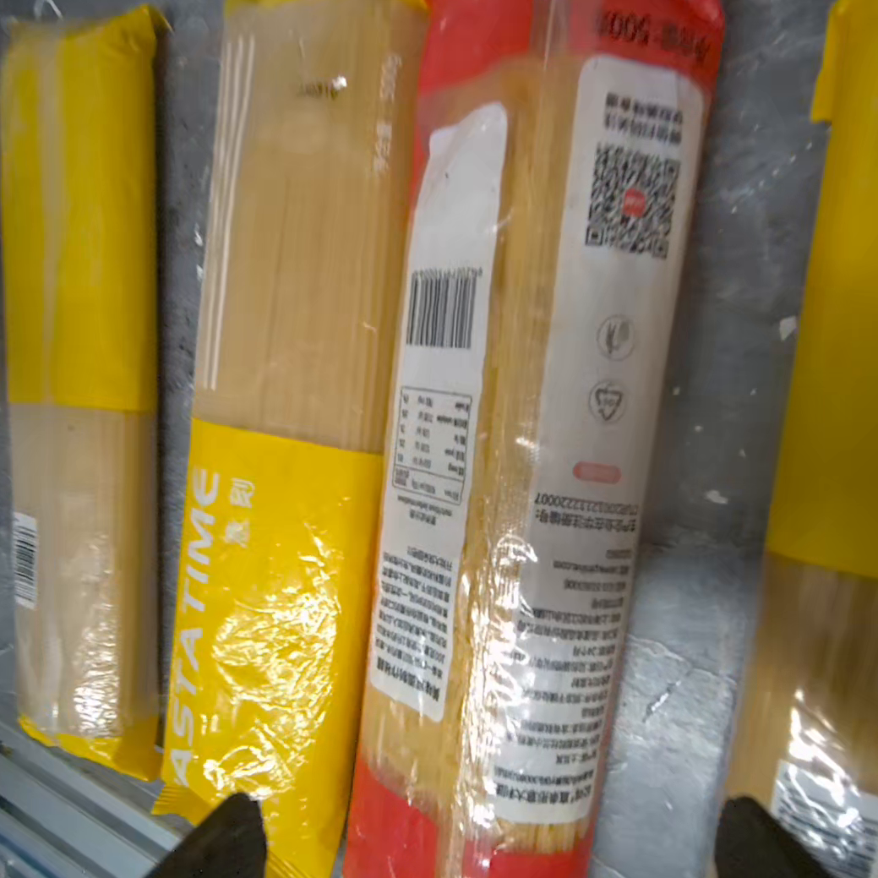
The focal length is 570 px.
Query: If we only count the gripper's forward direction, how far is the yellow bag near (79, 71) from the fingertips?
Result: Along the tool axis, the yellow bag near (79, 71) sits beyond the tool tip by 7.9 in.
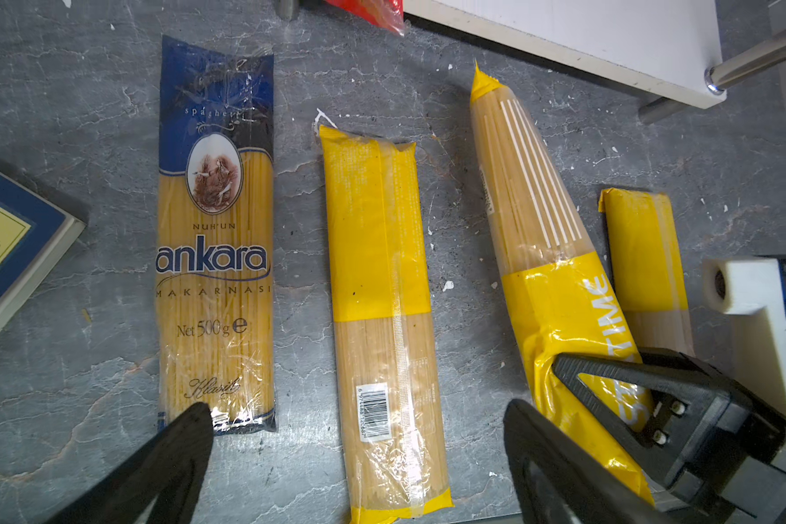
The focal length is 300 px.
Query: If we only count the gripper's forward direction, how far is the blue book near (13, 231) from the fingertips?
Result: Along the tool axis, the blue book near (13, 231) sits beyond the tool tip by 4.6 in.
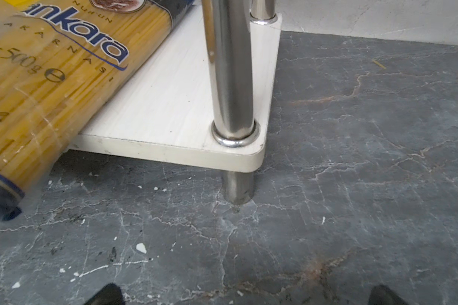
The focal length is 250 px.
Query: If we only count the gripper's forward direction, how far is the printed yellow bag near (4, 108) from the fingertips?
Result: Along the tool axis, the printed yellow bag near (4, 108) sits beyond the tool tip by 2.5 in.
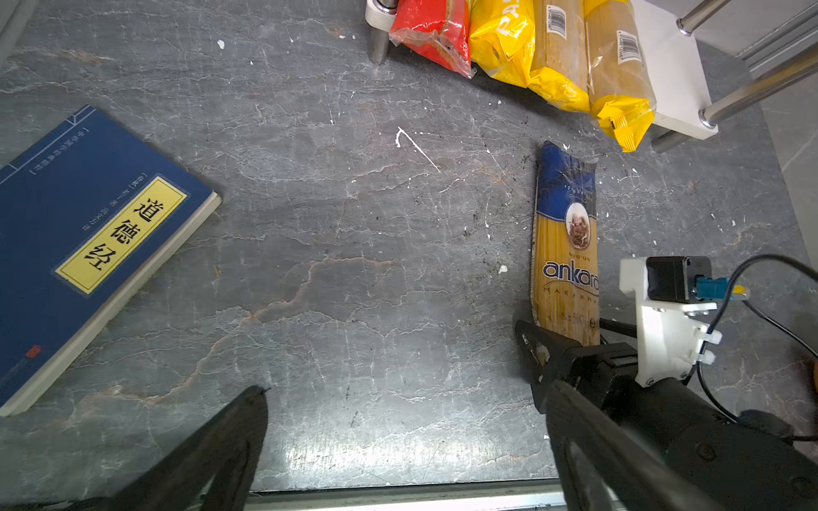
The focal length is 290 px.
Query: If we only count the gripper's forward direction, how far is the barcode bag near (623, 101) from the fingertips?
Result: Along the tool axis, the barcode bag near (623, 101) sits beyond the tool tip by 10.1 in.
